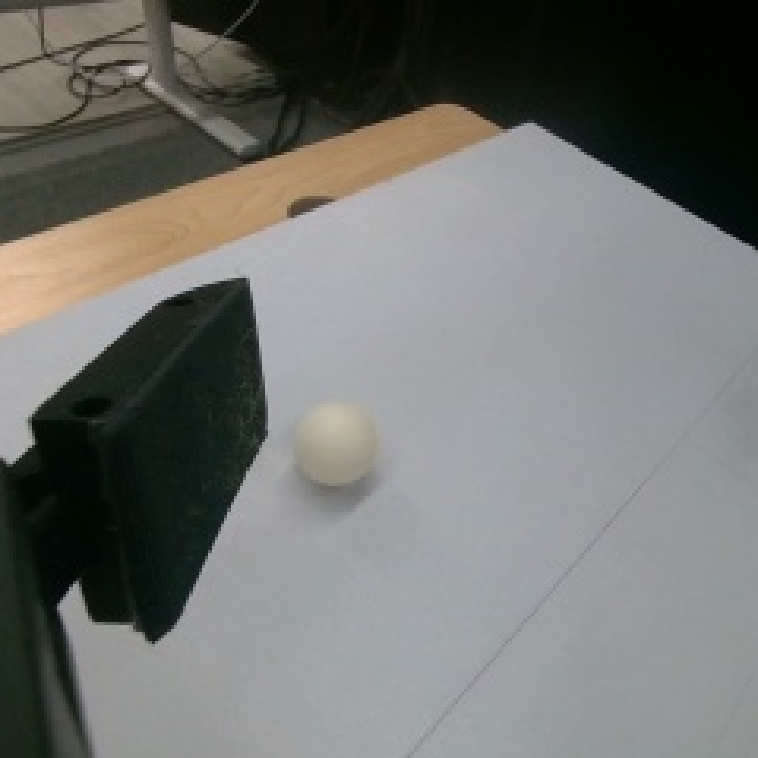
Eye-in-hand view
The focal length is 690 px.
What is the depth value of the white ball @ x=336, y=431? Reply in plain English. The distance from the camera to the white ball @ x=336, y=431 is 0.32 m.
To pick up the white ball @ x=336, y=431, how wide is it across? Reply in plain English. The physical width of the white ball @ x=336, y=431 comes out to 0.04 m.
